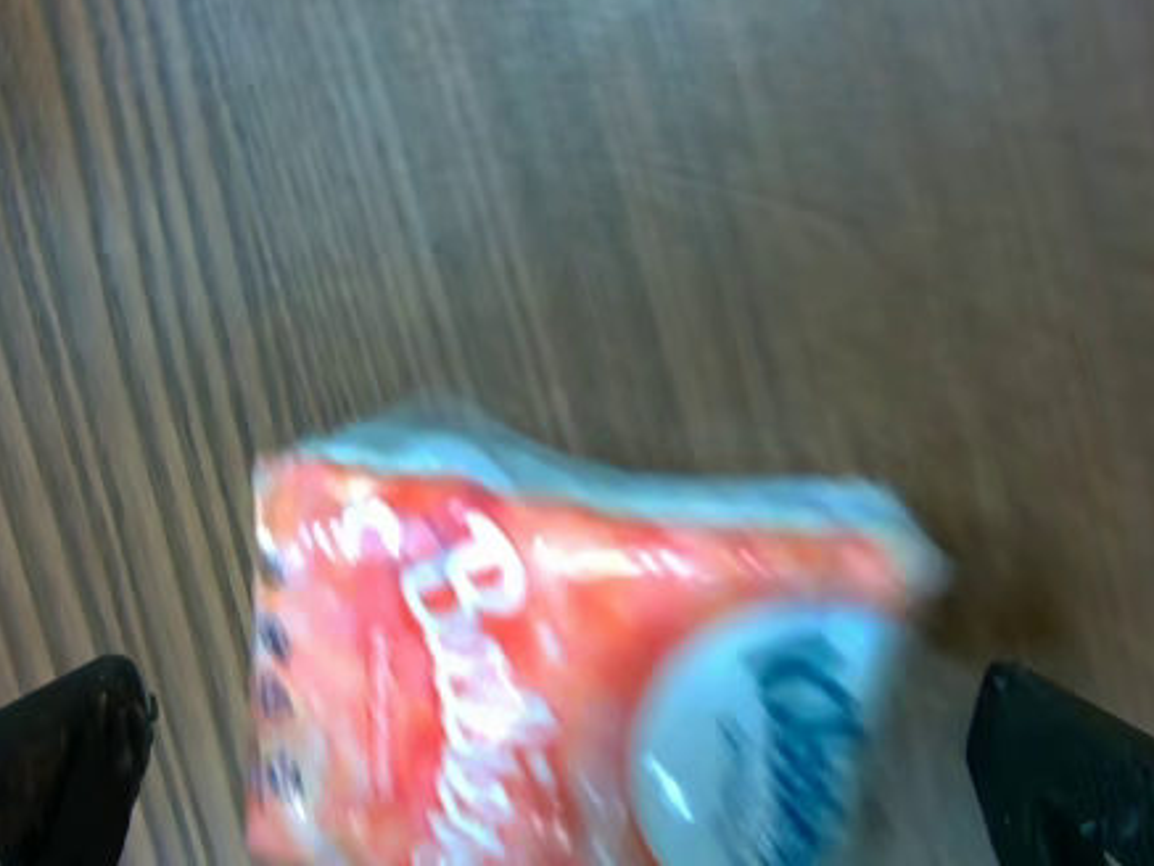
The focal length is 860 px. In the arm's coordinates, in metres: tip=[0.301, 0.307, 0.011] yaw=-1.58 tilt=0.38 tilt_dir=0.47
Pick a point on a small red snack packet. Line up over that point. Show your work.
Small red snack packet: at (569, 669)
Going straight down, the gripper lands at: (557, 702)
Gap right in the picture: about 0.004 m
Gap up in the picture: about 0.008 m
Picture right, in the arm's axes = (cos(yaw), sin(yaw)) = (cos(-1.58), sin(-1.58)) = (-0.009, -1.000)
Picture up, in the arm's axes = (-sin(yaw), cos(yaw)) = (1.000, -0.009)
Move = gap right * picture right + gap up * picture up = 0.004 * (-0.009, -1.000) + 0.008 * (1.000, -0.009) = (0.008, -0.004) m
New position = tip + move = (0.301, 0.307) + (0.008, -0.004) = (0.309, 0.303) m
Distance to move = sqrt(0.008^2 + (-0.004)^2) = 0.009 m
Lined up to begin with (within 0.02 m)? 0.009 < 0.02, so yes
